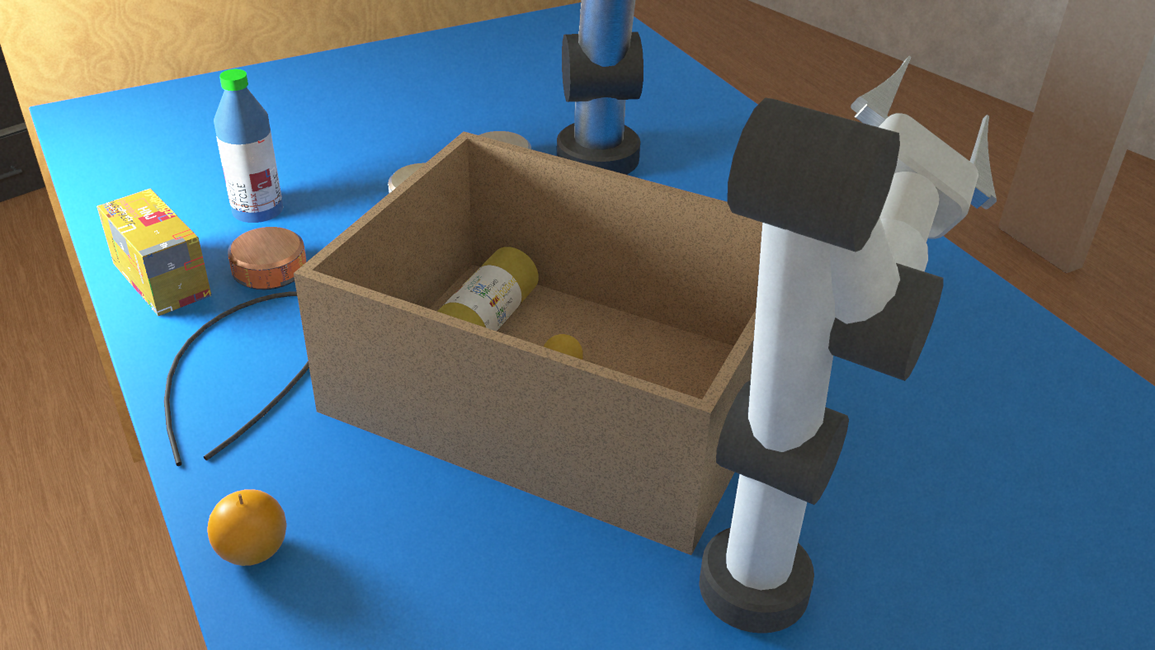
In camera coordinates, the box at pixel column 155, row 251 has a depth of 117.0 cm.
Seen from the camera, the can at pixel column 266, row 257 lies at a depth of 124.3 cm.
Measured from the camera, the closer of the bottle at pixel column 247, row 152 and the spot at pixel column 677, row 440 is the spot at pixel column 677, row 440.
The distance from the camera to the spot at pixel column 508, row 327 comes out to 120.6 cm.
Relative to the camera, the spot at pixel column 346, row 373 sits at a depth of 104.1 cm.
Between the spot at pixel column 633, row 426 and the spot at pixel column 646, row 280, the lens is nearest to the spot at pixel column 633, row 426.
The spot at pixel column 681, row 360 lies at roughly 117.0 cm from the camera.
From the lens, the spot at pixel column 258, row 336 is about 118.9 cm away.
